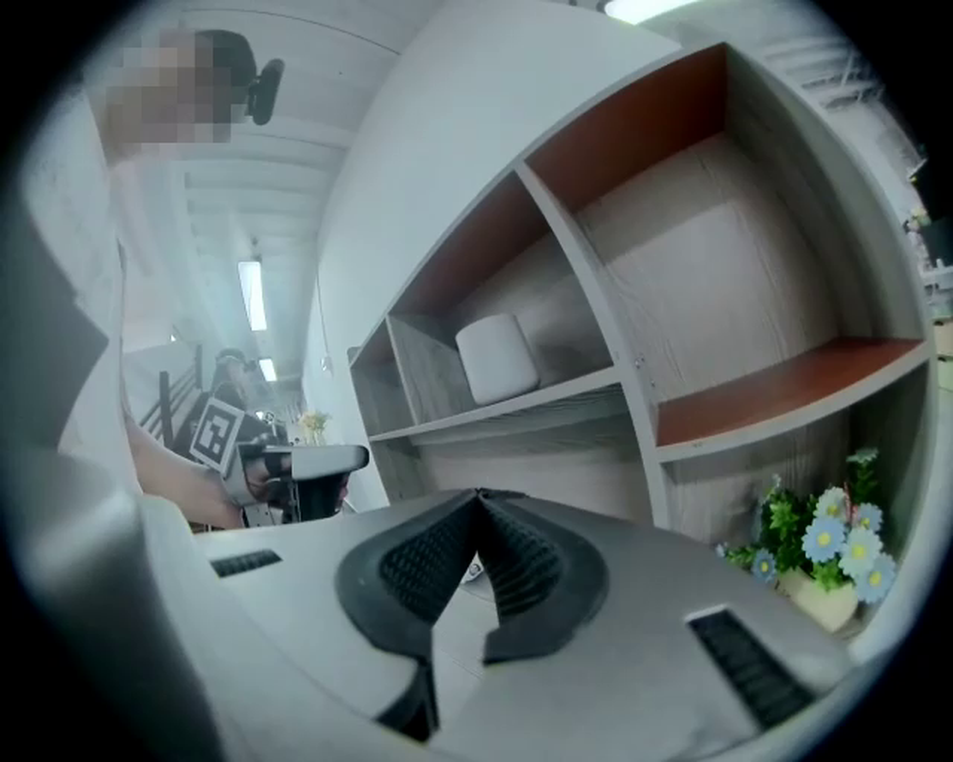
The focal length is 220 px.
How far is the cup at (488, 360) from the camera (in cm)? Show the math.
Physical size ≈ 7.9 cm
Edges: (465, 368), (528, 347)
Size in the image = sqrt((528 - 465)^2 + (368 - 347)^2) = 66 px
Distance from the camera = focal length * physical size / size in the image = 220 * 7.9 / 66 = 26.3 cm
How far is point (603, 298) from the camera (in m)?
0.146
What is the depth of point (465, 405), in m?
0.437
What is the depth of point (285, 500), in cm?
17.2
